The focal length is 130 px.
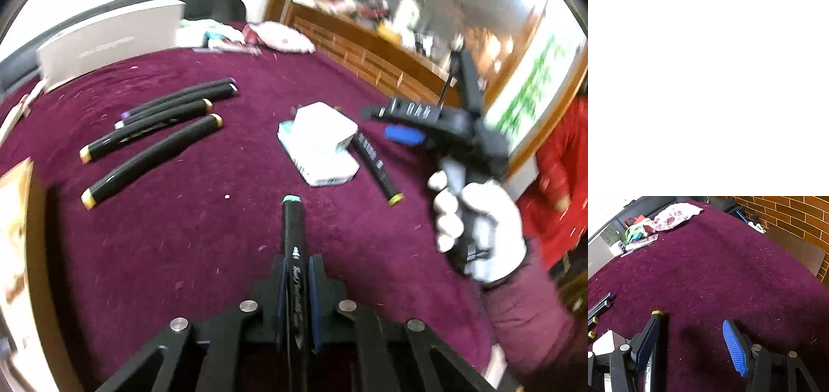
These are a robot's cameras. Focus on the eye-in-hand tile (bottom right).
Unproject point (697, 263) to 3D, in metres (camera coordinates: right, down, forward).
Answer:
(-0.016, -0.046, 0.193)

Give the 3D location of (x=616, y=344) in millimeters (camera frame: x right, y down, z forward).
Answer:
(-96, 56, 109)

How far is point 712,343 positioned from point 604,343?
0.121 metres

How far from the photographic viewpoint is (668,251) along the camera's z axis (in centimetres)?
24.0

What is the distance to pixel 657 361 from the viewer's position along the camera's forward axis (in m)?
0.117

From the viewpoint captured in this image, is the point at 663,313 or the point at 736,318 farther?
the point at 663,313

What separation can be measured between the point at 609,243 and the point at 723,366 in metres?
0.439

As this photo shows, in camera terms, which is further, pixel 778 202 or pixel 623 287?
pixel 778 202

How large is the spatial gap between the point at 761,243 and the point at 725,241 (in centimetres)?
6.0

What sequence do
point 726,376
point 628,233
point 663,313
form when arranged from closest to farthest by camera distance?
point 726,376 < point 663,313 < point 628,233

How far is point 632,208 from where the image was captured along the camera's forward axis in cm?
97.1

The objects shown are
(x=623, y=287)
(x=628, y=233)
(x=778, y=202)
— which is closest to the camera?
(x=623, y=287)

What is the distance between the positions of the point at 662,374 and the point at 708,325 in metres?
0.071

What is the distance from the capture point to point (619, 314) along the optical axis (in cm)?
18.1

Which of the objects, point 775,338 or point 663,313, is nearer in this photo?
point 775,338

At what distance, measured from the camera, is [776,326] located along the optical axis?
0.358 ft

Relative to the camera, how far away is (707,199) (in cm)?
102.0

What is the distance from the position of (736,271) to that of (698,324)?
7.9 cm

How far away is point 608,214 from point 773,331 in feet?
5.722

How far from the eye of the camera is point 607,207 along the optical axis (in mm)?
916

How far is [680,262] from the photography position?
0.209 m

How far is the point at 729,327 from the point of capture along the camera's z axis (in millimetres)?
102

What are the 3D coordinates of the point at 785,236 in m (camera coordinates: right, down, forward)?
(0.430, -0.299, 0.576)
